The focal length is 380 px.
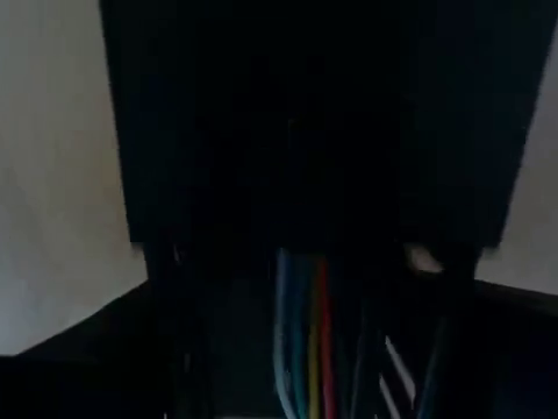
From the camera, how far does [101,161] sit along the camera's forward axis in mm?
98

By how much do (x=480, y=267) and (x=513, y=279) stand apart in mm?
10

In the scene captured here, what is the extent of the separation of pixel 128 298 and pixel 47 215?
48mm

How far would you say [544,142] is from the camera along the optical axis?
100mm

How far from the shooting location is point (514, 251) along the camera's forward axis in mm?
110

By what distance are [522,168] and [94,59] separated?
112 mm

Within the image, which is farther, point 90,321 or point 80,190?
point 80,190

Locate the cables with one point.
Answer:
[312, 338]

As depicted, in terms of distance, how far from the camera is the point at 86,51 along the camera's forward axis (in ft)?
0.29

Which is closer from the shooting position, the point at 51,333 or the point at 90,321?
the point at 90,321

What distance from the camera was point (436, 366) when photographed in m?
0.08

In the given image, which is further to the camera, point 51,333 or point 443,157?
point 51,333

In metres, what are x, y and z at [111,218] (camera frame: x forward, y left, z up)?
(0.103, 0.048, -0.002)

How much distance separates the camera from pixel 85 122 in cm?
9.5

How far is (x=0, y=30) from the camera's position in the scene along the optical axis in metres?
0.09

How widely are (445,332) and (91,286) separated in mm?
97

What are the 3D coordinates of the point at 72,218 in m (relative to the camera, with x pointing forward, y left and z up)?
(0.103, 0.059, -0.003)

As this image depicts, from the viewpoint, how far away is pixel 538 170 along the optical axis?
0.10m
